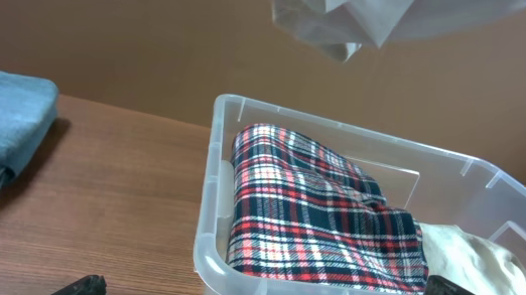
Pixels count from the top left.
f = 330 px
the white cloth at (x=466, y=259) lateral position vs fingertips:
right 8.4 inches
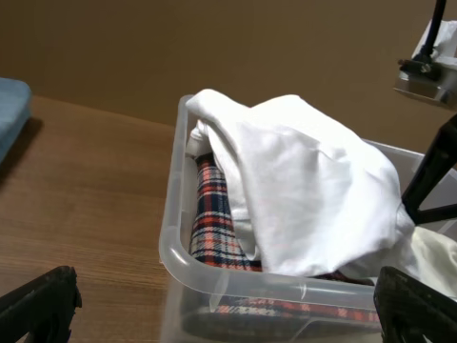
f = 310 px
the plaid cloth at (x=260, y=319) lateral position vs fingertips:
right 0.7 inches
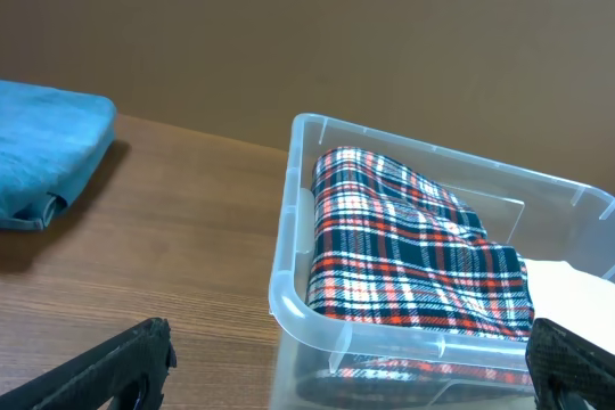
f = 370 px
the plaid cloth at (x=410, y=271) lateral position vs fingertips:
right 1.5 inches
